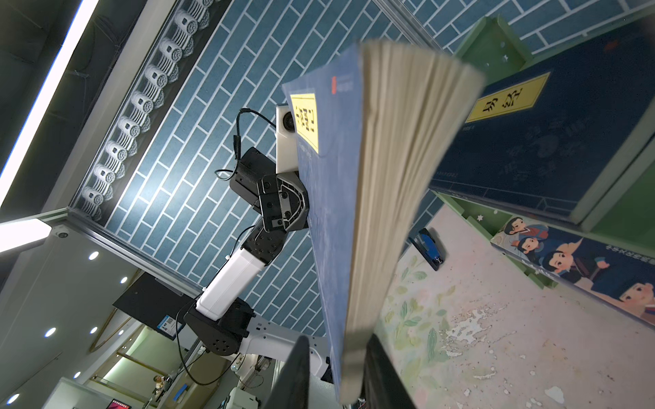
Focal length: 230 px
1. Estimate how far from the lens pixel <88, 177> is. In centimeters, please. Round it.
about 69 cm
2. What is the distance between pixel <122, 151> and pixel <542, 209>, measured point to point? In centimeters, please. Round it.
about 94 cm
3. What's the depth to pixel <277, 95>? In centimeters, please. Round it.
about 68 cm
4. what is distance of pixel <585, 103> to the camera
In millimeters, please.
about 162 mm
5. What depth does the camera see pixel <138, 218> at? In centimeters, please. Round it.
about 73 cm
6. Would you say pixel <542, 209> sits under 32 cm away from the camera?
yes
